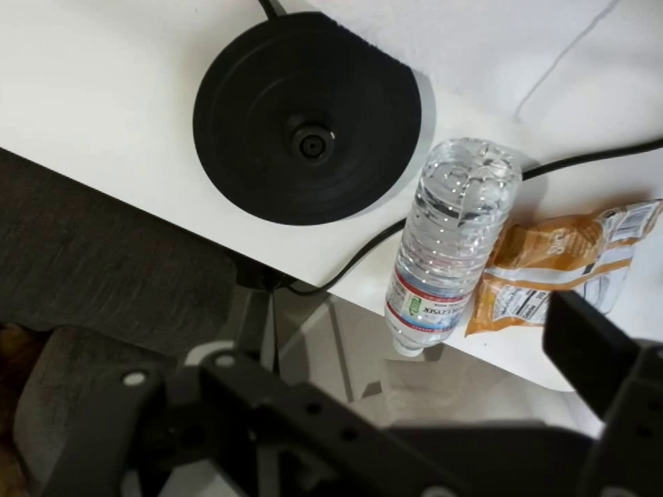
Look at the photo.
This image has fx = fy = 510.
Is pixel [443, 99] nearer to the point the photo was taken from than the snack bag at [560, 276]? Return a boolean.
true
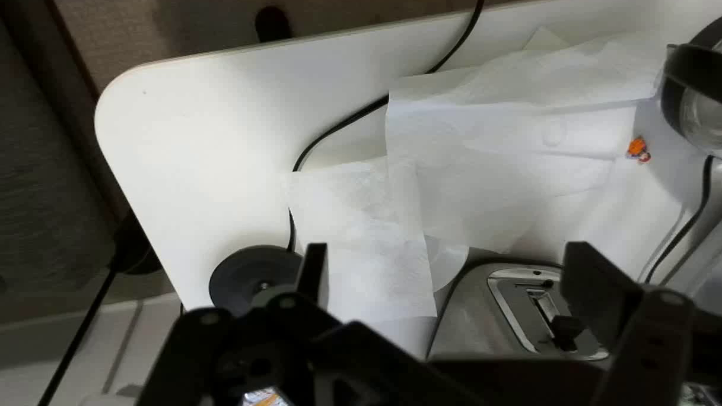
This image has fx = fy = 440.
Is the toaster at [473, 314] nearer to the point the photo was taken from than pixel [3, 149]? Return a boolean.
true
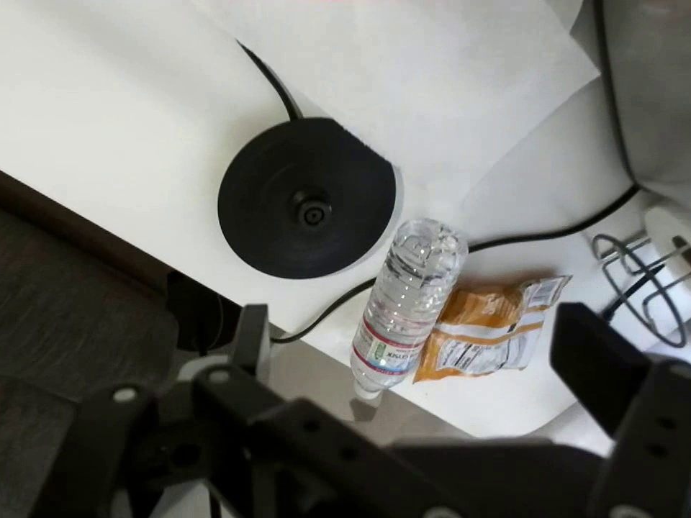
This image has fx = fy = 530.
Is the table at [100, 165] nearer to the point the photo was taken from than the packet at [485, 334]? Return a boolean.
true
